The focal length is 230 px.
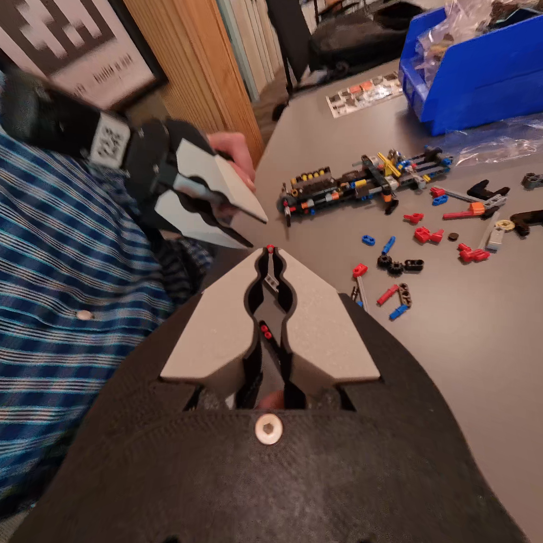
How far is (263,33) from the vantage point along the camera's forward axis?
160.88 inches

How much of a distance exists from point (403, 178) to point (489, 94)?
14.8cm

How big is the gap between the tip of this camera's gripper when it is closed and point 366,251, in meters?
0.136

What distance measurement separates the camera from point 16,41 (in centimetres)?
36.8

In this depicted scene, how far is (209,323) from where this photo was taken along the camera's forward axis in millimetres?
80

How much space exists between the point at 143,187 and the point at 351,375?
0.228m

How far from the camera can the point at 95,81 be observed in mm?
445

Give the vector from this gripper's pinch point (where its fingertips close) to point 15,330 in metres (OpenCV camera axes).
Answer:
(-0.200, 0.061, 0.026)

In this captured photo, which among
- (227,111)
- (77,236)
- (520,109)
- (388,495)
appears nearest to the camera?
(388,495)

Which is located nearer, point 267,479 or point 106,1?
point 267,479

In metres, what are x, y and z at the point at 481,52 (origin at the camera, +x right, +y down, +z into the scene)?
(0.228, -0.238, 0.248)

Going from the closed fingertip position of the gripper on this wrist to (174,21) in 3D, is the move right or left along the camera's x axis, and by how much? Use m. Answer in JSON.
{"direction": "left", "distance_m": 0.204}

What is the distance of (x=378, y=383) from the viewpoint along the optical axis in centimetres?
6.3

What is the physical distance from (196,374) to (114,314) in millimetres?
222

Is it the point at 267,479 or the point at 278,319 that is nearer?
the point at 267,479

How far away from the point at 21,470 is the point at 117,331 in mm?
109

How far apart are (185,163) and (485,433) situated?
0.276 metres

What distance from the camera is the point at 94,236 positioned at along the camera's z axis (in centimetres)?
24.6

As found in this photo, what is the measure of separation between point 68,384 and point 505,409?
1.029 feet

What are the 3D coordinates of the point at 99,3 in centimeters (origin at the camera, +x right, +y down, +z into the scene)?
(-30.9, -48.1, 40.9)

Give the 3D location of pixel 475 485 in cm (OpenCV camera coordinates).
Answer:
(4.0, 4.2, 4.5)

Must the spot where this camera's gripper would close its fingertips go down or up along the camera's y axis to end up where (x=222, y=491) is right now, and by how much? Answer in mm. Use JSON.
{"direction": "down", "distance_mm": 54}

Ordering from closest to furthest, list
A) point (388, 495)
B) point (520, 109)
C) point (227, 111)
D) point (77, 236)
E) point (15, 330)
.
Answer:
point (388, 495) < point (15, 330) < point (77, 236) < point (520, 109) < point (227, 111)

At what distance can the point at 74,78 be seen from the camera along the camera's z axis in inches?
16.73

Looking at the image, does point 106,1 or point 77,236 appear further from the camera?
point 106,1

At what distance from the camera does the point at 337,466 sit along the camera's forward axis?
4.4 centimetres

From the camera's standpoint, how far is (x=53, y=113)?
152mm
